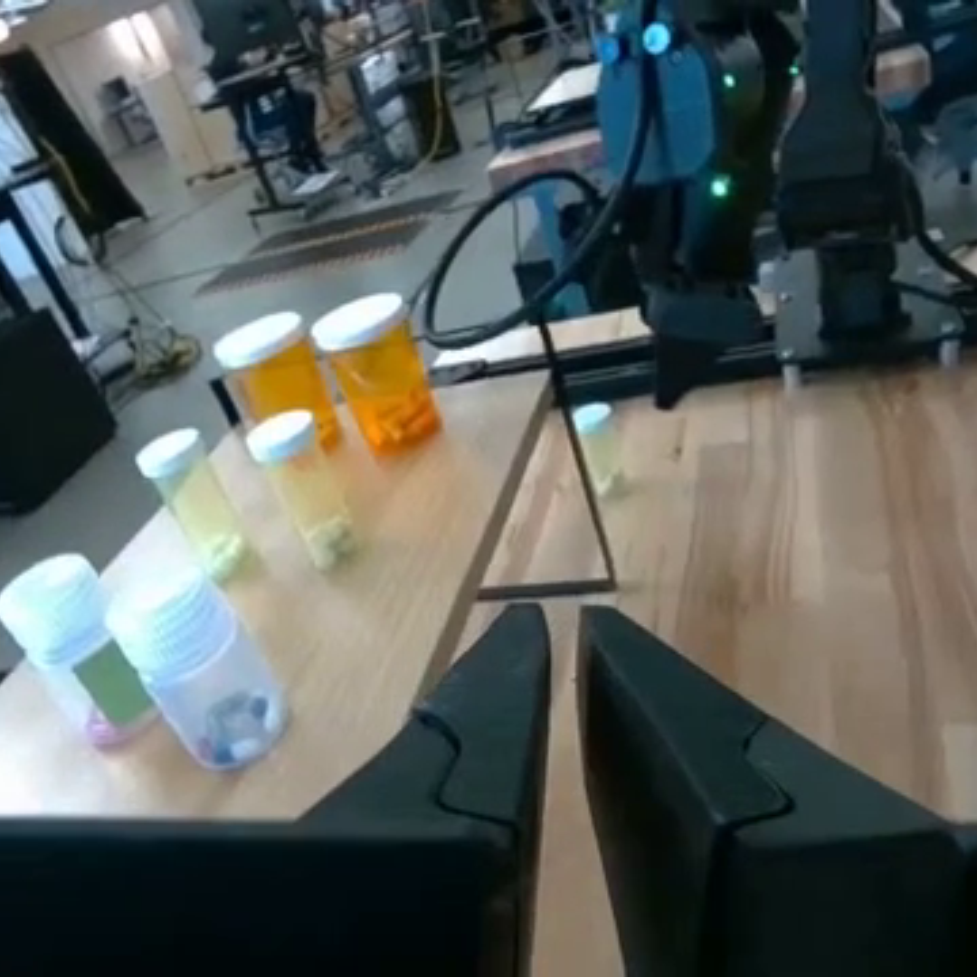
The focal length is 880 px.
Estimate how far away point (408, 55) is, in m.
5.153
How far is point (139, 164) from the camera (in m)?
5.308
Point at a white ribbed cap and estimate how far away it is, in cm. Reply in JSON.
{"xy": [50, 606], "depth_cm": 28.0}
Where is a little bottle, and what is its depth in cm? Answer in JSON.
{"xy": [177, 628], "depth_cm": 25.4}
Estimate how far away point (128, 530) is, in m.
2.642
